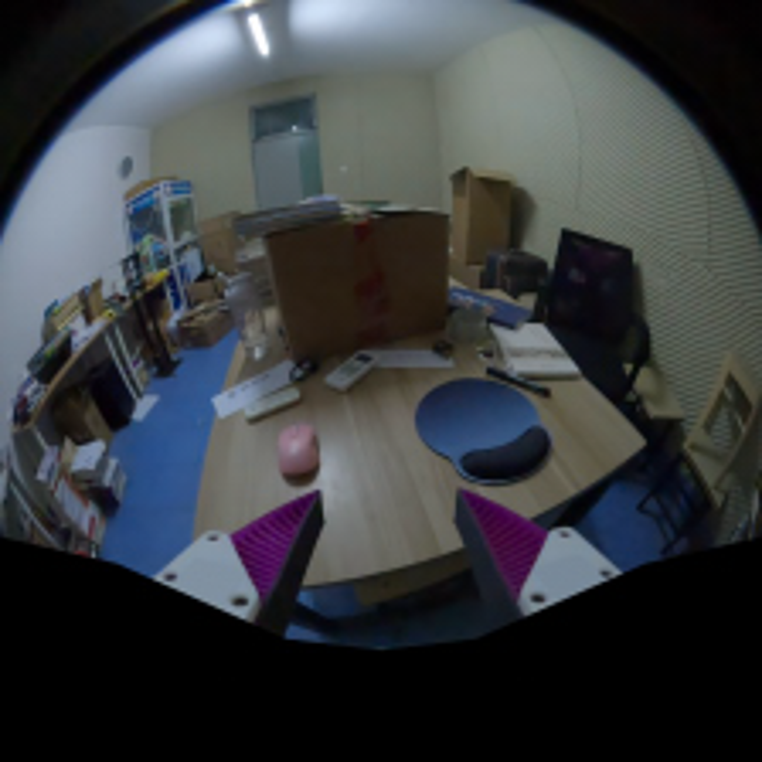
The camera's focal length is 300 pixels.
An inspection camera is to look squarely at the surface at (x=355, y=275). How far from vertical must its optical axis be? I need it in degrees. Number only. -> 90
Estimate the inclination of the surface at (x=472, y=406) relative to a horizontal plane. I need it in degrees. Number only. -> 1
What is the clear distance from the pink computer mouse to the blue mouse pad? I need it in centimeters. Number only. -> 16.6
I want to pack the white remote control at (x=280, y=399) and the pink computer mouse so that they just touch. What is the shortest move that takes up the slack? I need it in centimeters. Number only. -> 9.2
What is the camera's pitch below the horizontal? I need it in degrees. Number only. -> 37
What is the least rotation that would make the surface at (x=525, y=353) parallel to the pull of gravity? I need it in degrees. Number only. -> 88
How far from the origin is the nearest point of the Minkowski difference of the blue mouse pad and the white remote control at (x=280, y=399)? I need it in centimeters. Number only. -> 23.5
